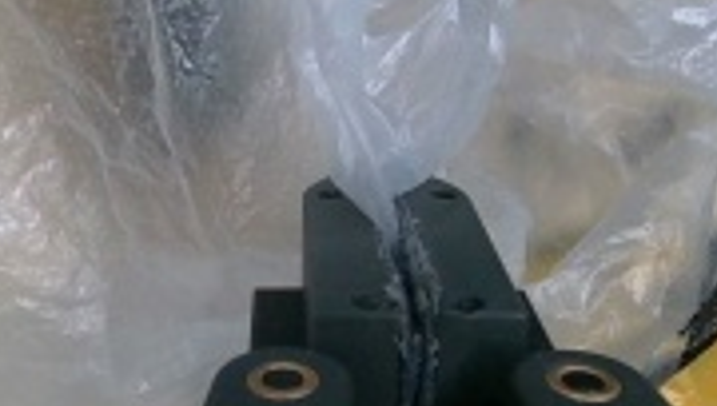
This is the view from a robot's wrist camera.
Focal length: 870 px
(1) What is the distance between the camera and the spot at pixel [539, 380]? A rough figure will do.
Solution: 73 mm
(2) Distance to the spot at pixel [77, 304] exceeds distance to the spot at pixel [328, 260] by how much? A rough figure will do.
Solution: 90 mm
(3) When you look at this picture and think about how far things are from the camera, which would you say is nearer, the spot at pixel [240, 388] or the spot at pixel [408, 284]?
Solution: The spot at pixel [240, 388]
(4) Along the viewing direction, how far away is the spot at pixel [511, 372]? A rough figure will do.
Solution: 75 mm
(5) What's the depth to the spot at pixel [408, 244]? A rough figure will do.
Solution: 98 mm
(6) If you measured straight from the spot at pixel [539, 380] to the spot at pixel [408, 284] with a ruler, what would you get? A rough figure will do.
Solution: 22 mm
